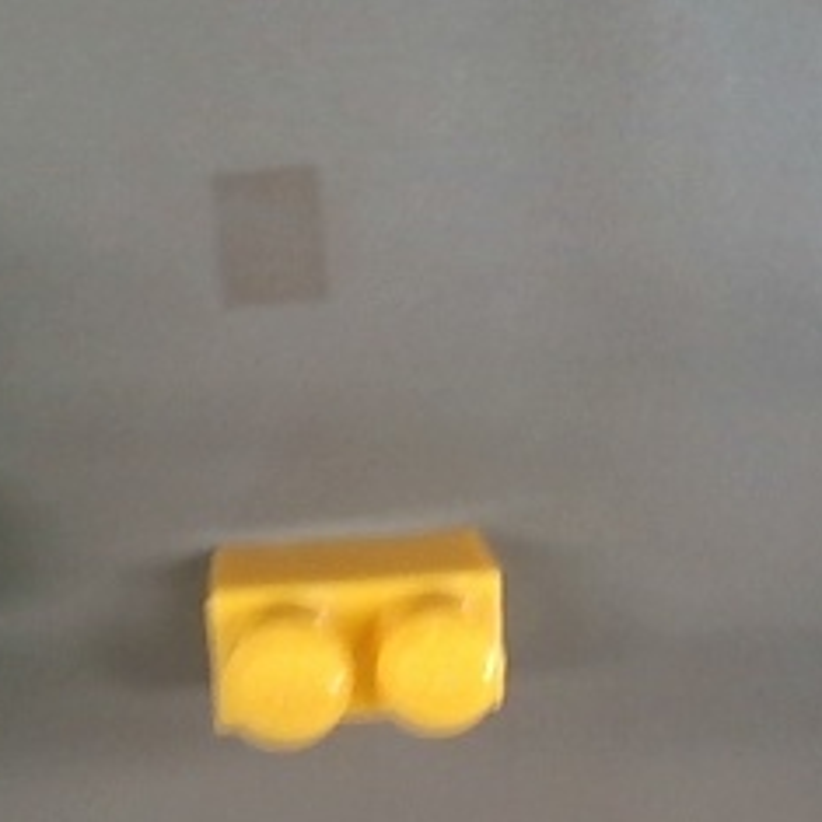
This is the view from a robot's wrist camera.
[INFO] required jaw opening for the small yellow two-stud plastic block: 6.2 cm
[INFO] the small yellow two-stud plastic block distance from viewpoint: 28.8 cm
